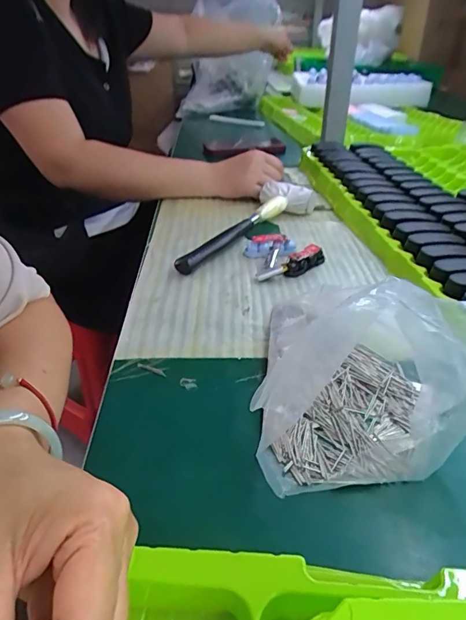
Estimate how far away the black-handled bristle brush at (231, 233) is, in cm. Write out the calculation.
Edge pixels: (177, 271), (287, 200)
True span across the view ≈ 16.3 cm
Span in the image = √((287 − 177)² + (271 − 200)²) = 131 px
Focal length ≈ 440 px
Depth = focal length × true span / span in the image = 440 × 16.3 / 131 = 54.7 cm
